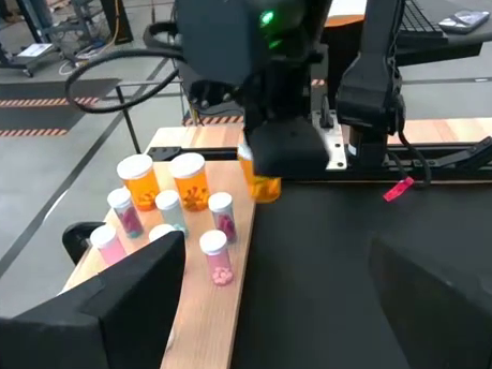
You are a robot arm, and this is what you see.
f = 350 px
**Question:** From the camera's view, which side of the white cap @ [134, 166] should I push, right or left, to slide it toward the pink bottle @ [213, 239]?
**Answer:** left

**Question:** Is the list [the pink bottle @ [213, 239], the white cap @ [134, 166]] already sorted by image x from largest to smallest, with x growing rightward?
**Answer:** yes

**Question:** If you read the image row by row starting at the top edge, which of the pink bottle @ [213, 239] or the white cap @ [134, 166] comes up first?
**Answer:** the white cap

